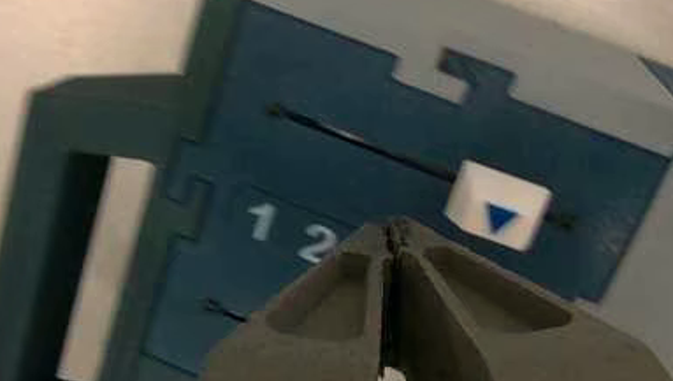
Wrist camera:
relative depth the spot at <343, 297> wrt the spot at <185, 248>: -9.0 centimeters
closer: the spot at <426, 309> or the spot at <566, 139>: The spot at <426, 309>
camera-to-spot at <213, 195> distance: 18.4 centimeters
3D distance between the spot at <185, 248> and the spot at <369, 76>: 6.6 centimeters
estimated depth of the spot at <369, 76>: 16.6 centimeters
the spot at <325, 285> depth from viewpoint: 10.4 centimeters
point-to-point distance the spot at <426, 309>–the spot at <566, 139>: 6.8 centimeters
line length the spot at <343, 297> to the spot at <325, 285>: 0.4 centimeters
